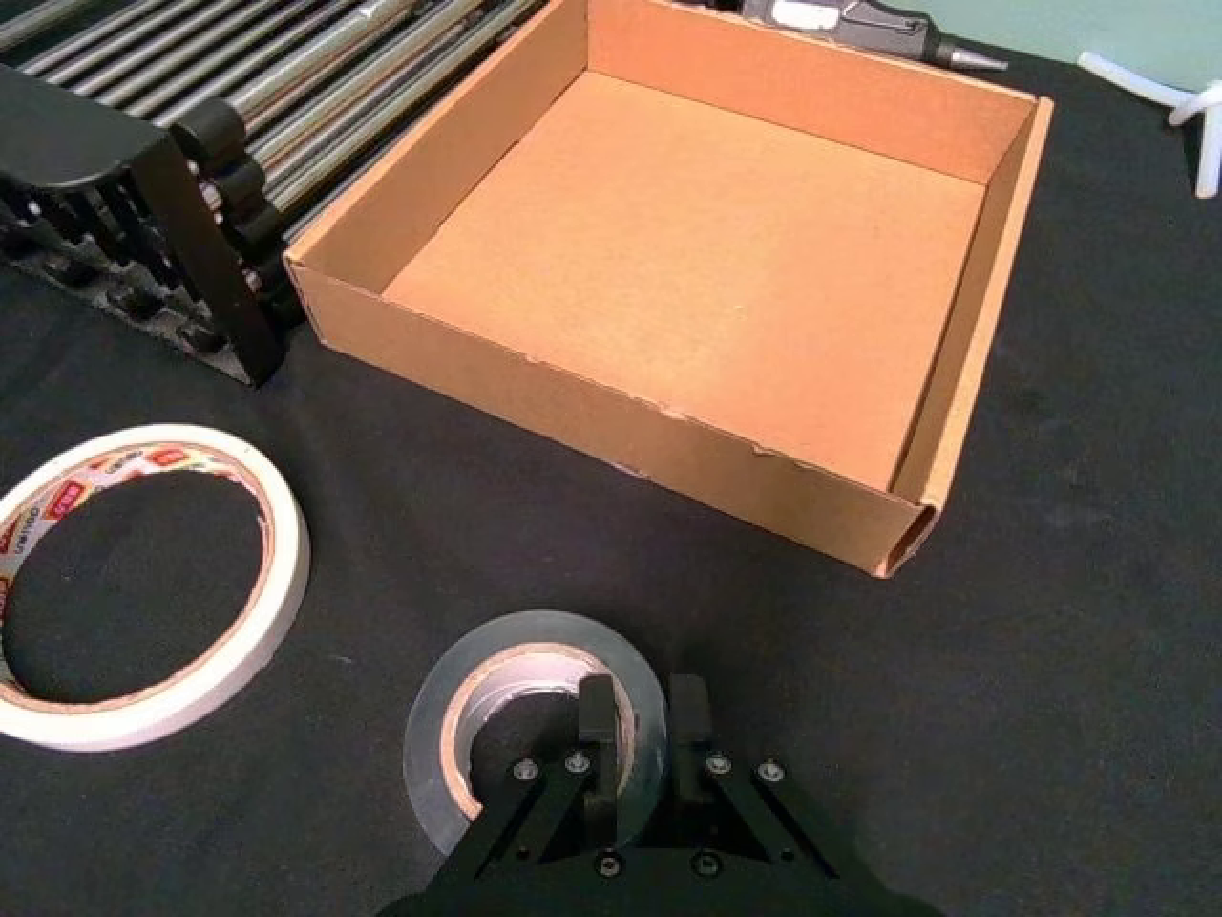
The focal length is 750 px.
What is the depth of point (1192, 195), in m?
0.31
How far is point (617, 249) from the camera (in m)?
0.28
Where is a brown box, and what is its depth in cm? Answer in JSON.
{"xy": [631, 409], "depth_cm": 20.4}
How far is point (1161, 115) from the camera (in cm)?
34.0
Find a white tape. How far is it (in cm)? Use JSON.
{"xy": [144, 575], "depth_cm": 21.0}
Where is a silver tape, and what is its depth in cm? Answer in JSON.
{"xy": [501, 673], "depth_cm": 18.5}
